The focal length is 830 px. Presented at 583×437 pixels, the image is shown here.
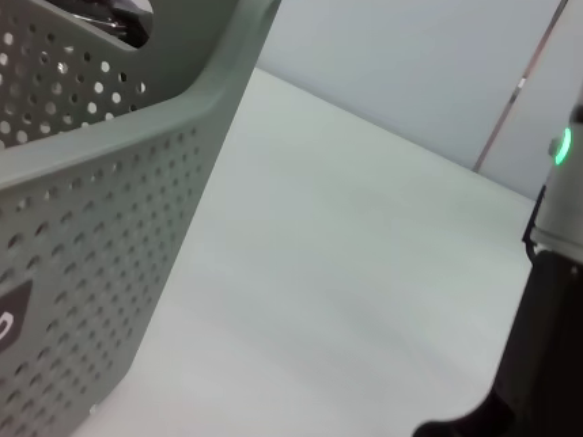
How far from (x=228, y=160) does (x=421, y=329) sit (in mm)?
209

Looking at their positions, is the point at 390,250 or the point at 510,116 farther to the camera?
the point at 510,116

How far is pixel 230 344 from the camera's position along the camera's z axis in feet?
1.401

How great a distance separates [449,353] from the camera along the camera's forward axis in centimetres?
50.7

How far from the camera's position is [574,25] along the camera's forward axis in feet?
2.573

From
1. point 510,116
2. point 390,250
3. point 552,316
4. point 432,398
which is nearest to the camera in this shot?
point 552,316

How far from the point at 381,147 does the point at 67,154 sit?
63.7 cm

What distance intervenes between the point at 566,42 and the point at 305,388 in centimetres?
51.9

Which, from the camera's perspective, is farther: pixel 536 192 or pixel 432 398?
pixel 536 192

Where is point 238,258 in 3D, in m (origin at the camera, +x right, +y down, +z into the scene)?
(-0.033, 0.025, 0.510)

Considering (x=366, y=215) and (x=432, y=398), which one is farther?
(x=366, y=215)

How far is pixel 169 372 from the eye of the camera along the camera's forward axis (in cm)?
38.9

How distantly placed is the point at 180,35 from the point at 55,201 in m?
0.159

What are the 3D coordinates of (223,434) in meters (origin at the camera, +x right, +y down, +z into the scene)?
(-0.030, 0.095, 0.366)

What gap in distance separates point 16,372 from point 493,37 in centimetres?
67.0

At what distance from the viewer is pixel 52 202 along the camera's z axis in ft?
0.680

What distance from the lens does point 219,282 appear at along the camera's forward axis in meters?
0.475

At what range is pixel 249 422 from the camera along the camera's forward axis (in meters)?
0.380

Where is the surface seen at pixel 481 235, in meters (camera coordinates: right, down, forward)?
(0.162, 0.015, 0.706)

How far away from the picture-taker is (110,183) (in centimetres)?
23.3

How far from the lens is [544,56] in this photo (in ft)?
2.631

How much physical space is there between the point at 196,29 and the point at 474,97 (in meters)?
0.541

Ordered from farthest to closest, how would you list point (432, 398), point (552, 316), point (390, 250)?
point (390, 250) → point (432, 398) → point (552, 316)
